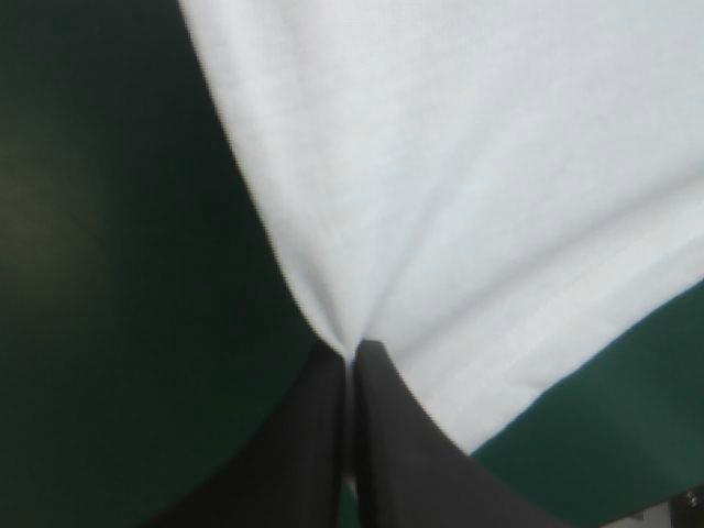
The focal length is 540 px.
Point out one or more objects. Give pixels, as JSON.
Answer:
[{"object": "cloth", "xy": [462, 187]}]

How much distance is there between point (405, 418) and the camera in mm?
84

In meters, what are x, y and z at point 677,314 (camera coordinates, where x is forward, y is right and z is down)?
(0.217, 0.130, 0.030)

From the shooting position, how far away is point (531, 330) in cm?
20.3

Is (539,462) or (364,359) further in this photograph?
(539,462)

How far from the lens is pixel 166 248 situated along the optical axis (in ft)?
0.567

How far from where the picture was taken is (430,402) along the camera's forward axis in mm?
196

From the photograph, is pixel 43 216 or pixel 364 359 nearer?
pixel 364 359

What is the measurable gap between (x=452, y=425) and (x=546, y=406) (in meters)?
0.043

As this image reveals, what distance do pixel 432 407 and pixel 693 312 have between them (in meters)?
0.113

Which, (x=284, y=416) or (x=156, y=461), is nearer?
(x=284, y=416)

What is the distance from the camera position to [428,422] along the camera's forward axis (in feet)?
0.276

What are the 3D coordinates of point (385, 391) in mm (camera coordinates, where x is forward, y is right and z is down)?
(93, 6, 26)

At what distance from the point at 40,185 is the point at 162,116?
0.041m

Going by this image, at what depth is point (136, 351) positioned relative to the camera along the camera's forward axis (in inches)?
7.14

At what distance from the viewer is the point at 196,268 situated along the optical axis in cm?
17.6

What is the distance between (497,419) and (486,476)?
0.495 ft

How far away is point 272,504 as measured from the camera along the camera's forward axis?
62 millimetres
